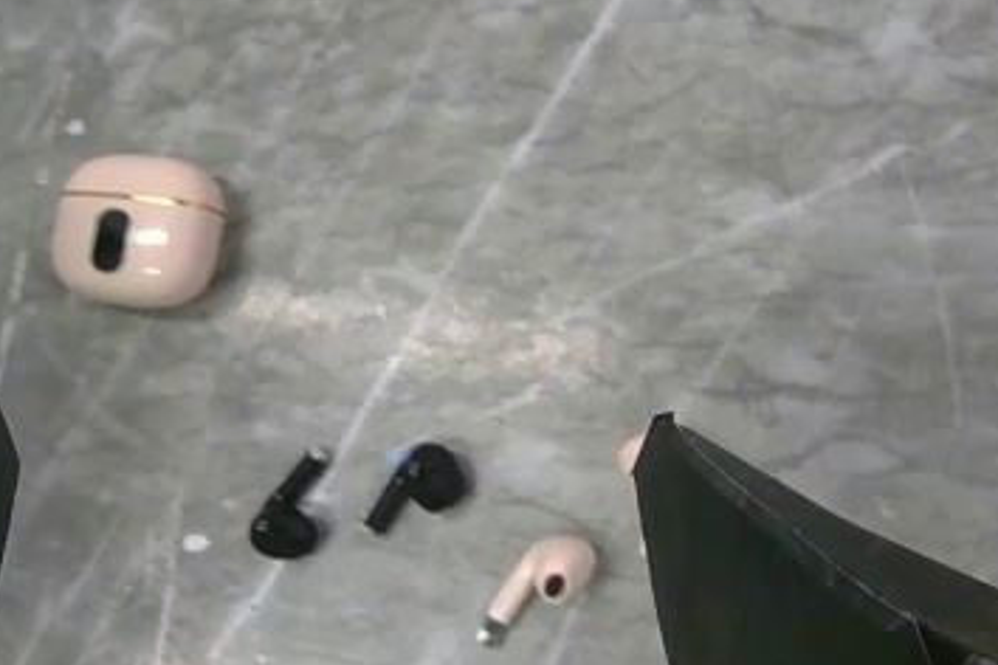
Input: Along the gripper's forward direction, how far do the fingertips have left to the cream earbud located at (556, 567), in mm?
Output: The fingertips would come level with the cream earbud located at (556, 567) after a forward move of 43 millimetres.
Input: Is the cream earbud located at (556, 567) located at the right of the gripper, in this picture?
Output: Yep.
